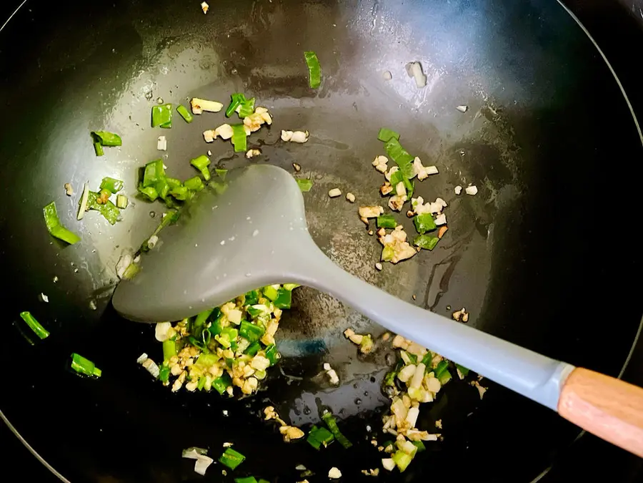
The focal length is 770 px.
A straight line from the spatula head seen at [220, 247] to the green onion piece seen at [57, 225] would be 7.6 cm long.
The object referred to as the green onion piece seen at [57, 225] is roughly 2.2 cm long.
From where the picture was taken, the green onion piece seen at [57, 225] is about 35.4 cm away.
